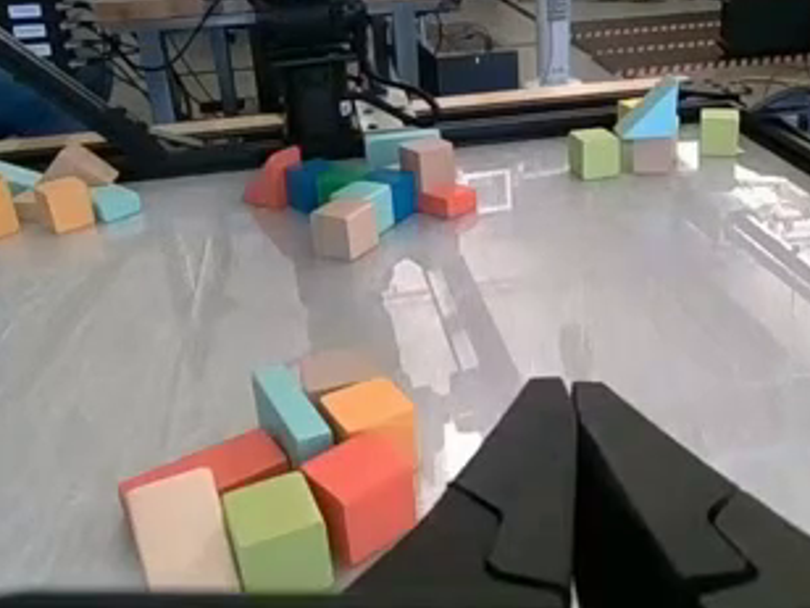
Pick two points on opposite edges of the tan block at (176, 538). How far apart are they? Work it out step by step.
Physical span ≈ 3.1 cm
Edge pixels: (136, 549), (223, 527)
Apparent span = sqrt((223 - 136)^2 + (549 - 527)^2) = 90 px
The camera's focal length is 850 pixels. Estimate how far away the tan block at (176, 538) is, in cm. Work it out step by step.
Depth = focal length * physical span / apparent span = 850 * 3.1 / 90 = 29.3 cm
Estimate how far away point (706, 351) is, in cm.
44.8
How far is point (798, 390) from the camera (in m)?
0.412
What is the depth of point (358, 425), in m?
0.348
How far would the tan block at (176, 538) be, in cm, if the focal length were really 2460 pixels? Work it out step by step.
Depth = focal length * physical span / apparent span = 2460 * 3.1 / 90 = 84.7 cm
